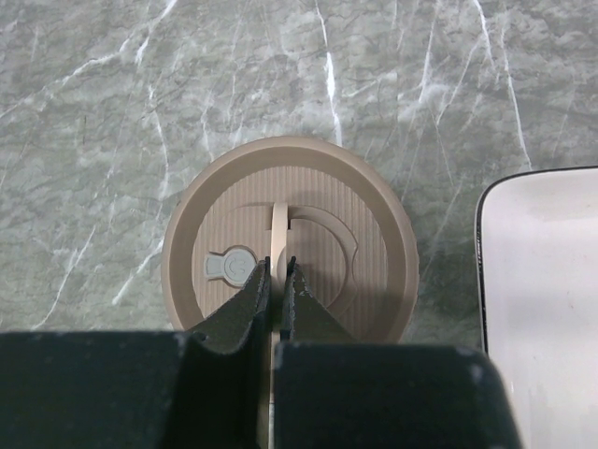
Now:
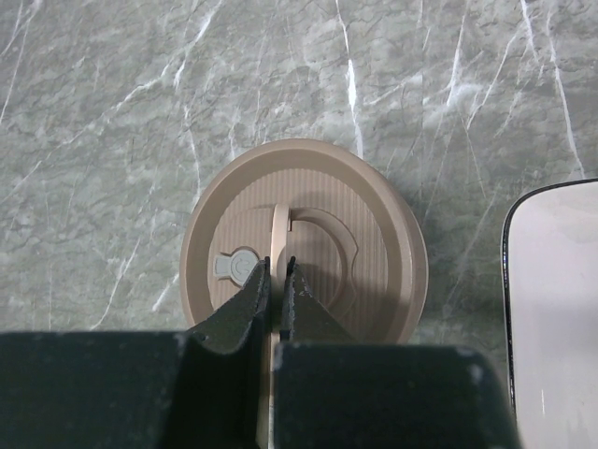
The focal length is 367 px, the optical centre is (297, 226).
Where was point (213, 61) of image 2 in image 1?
[182, 40]
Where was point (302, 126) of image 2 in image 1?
[280, 114]
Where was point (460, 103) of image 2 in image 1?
[430, 101]
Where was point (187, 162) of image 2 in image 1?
[152, 145]
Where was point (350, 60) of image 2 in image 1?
[329, 53]
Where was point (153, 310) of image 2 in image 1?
[113, 303]
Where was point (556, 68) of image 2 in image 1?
[509, 76]
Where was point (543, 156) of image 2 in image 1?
[499, 151]
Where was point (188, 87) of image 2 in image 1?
[152, 66]
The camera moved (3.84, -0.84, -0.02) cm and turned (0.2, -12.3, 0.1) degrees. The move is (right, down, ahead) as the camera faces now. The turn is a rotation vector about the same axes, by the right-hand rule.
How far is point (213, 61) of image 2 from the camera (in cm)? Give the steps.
In image 1: (182, 40)
Lens distortion: small
Corrected for the turn = (182, 40) rotated by (-0.2, 12.3, -0.1) degrees = (264, 50)
Shift in x = 264 - 213 = 51 px
Pixels from centre = 264 - 297 = -33 px
Depth = (focal length × move right - pixels from centre × move ahead) / shift = (367 × 3.84 - (-33) × (-0.02)) / 51 = (1409.28 - 0.66) / 51 = 1408.62 / 51 = 27.6 cm
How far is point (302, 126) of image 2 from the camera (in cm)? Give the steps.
In image 1: (280, 114)
Lens distortion: small
Corrected for the turn = (280, 114) rotated by (-0.2, 12.3, -0.1) degrees = (359, 114)
Shift in x = 359 - 302 = 57 px
Pixels from centre = 359 - 297 = 62 px
Depth = (focal length × move right - pixels from centre × move ahead) / shift = (367 × 3.84 - 62 × (-0.02)) / 57 = (1409.28 - (-1.24)) / 57 = 1410.52 / 57 = 24.7 cm
